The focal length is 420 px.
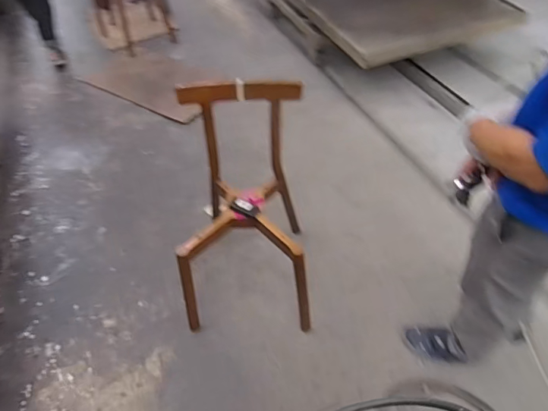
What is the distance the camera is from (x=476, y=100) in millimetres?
2425

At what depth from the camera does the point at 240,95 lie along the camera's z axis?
144.3 cm

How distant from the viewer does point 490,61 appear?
2.469 metres

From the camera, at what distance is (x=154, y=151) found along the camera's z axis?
2.523 meters

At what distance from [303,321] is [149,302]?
635 mm

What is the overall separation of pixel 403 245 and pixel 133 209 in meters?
1.336

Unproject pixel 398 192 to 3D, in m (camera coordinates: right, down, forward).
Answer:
(0.601, -0.061, 2.056)

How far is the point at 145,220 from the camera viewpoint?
2.138 meters

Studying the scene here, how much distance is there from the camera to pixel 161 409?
4.818 ft

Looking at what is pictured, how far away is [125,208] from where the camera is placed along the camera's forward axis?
7.193ft

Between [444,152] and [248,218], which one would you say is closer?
[248,218]

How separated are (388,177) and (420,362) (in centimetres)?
95.4

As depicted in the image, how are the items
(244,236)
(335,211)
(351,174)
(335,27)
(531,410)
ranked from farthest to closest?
1. (335,27)
2. (351,174)
3. (335,211)
4. (244,236)
5. (531,410)

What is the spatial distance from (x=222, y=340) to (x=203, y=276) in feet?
1.040

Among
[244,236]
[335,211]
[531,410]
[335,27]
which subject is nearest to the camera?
[531,410]

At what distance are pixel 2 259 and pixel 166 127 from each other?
1162mm

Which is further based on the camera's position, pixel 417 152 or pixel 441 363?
pixel 417 152

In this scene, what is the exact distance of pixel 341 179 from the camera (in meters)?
2.240

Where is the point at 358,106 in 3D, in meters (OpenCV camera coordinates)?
(0.553, -0.648, 2.777)

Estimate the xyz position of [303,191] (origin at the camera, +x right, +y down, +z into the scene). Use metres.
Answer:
(0.153, -0.072, 2.174)

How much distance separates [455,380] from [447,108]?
1.685 metres

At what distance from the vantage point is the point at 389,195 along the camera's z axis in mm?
2056
